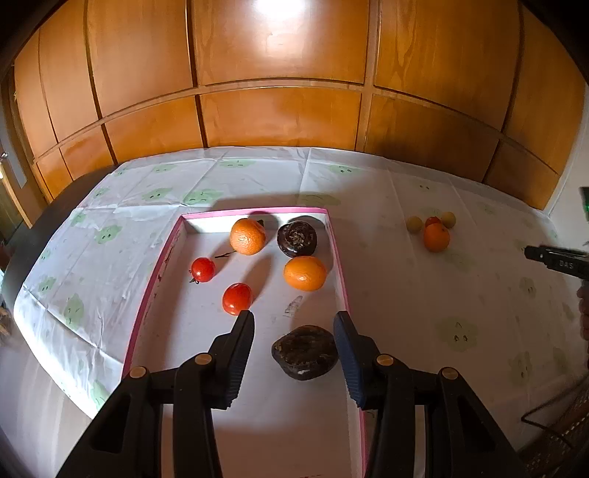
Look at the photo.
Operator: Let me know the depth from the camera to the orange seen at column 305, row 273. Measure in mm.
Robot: Depth: 202 mm.
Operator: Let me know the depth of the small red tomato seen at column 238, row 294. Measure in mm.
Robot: Depth: 193 mm.
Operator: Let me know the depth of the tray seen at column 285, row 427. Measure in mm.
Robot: Depth: 138 mm.
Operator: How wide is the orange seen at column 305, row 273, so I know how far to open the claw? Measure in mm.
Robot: Probably around 39 mm.
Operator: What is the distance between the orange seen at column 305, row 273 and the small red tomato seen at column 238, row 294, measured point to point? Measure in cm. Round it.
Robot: Around 6 cm.
